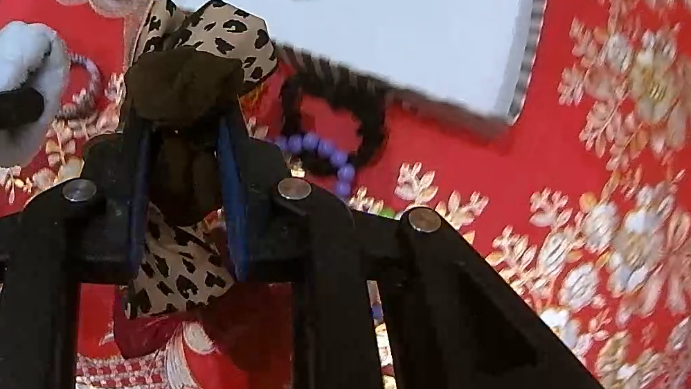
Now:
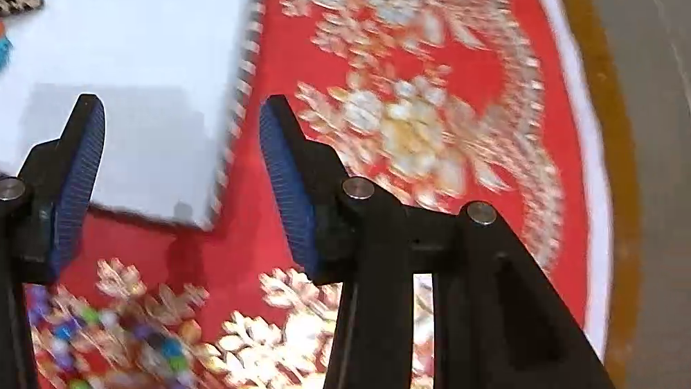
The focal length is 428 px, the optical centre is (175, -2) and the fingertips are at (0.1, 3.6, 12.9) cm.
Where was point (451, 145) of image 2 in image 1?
[679, 100]
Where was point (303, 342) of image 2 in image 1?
[549, 267]
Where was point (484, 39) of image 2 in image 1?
out of view
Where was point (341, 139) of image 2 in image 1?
[602, 76]
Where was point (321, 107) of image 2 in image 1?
[588, 44]
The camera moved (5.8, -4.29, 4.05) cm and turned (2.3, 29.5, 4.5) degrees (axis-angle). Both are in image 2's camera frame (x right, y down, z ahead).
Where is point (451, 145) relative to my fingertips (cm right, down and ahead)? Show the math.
Same point in image 1: (679, 100)
Lens distortion: too large to triangulate
Estimated depth: about 22.0 cm
Right of the camera: about 17.7 cm
Down from the camera: about 9.4 cm
Offset = (right, down, depth) - fingertips = (17.7, 9.4, 22.0) - (0.1, 3.6, 12.9) = (17.6, 5.8, 9.1) cm
Between the fingers? no
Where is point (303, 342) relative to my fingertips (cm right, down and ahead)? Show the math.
Same point in image 1: (549, 267)
Lens distortion: too large to triangulate
Estimated depth: about 16.2 cm
Right of the camera: about 6.7 cm
Down from the camera: about 17.9 cm
Offset = (right, down, depth) - fingertips = (6.7, 17.9, 16.2) - (0.1, 3.6, 12.9) = (6.6, 14.3, 3.3) cm
Between the fingers? no
